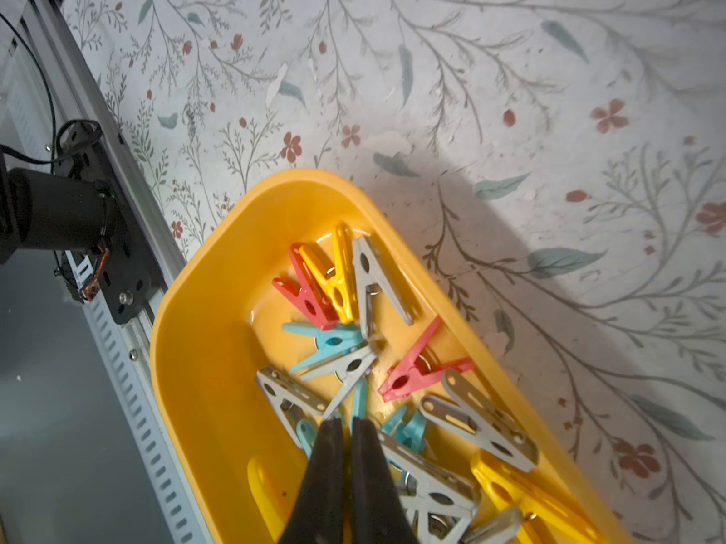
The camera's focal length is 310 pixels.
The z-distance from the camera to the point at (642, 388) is 147 mm.
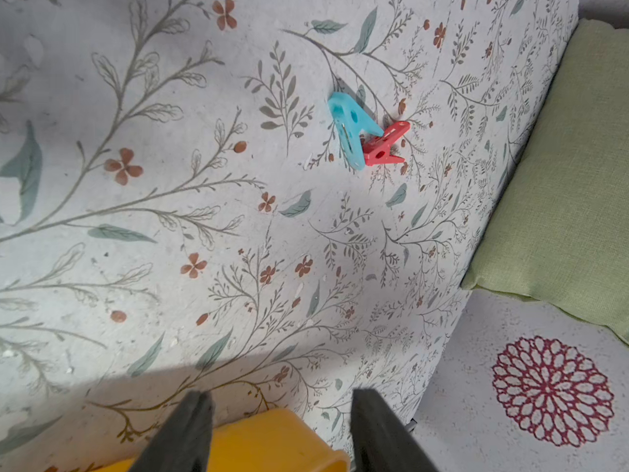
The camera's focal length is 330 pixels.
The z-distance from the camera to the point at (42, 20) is 95 mm.
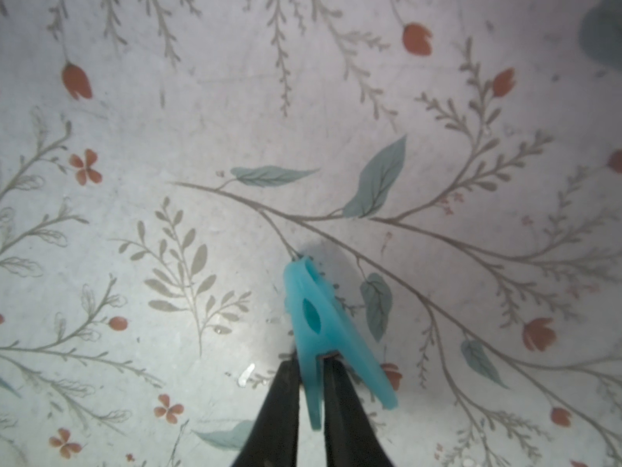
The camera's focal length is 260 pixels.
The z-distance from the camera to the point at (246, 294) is 96 mm.
